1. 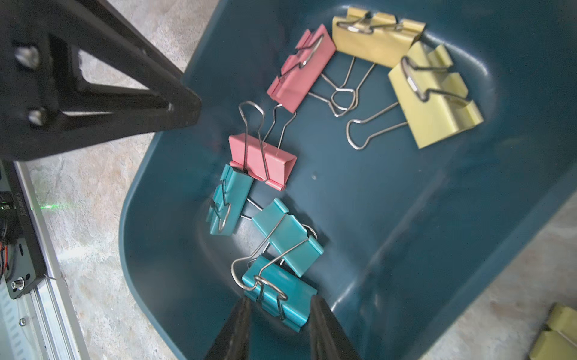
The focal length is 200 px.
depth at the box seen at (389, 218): 0.135 m
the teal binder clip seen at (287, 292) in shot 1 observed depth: 0.144 m
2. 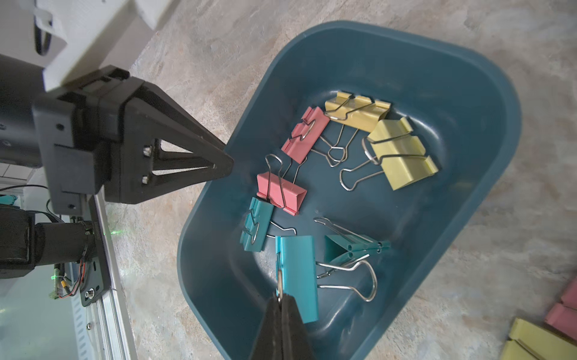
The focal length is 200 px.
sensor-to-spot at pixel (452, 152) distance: 0.153 m
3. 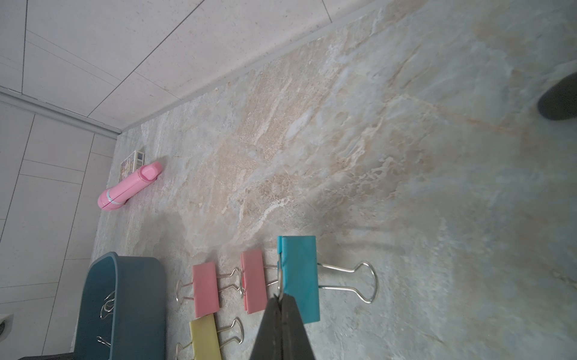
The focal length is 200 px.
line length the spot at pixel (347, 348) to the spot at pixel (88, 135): 0.852 m
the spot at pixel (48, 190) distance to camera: 0.571 m
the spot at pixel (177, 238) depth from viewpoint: 0.305 m
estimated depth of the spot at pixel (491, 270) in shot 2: 0.144 m
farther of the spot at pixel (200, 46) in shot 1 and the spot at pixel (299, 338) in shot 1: the spot at pixel (299, 338) in shot 1
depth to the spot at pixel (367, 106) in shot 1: 0.140 m
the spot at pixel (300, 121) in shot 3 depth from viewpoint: 0.202 m
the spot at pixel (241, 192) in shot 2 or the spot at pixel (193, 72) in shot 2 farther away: the spot at pixel (193, 72) in shot 2
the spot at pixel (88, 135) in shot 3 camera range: 0.631 m
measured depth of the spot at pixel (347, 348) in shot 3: 0.143 m
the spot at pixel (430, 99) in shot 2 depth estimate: 0.150 m
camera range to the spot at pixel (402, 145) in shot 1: 0.133 m
